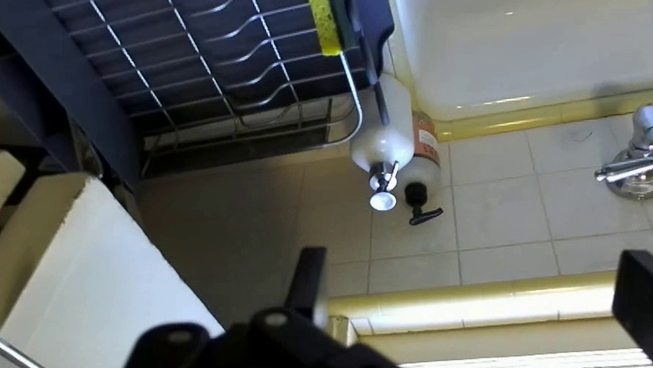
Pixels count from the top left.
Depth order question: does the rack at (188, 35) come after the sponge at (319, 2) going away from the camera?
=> yes
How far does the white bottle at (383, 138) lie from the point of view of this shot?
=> about 61.6 cm
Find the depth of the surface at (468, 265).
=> about 61.2 cm
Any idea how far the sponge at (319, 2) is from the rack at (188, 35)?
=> about 22.5 cm
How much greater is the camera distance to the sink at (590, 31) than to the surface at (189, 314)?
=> about 19.3 cm
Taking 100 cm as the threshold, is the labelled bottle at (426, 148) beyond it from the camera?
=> no
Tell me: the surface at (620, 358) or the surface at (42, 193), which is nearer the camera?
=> the surface at (42, 193)
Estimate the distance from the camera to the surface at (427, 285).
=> about 61.0 cm
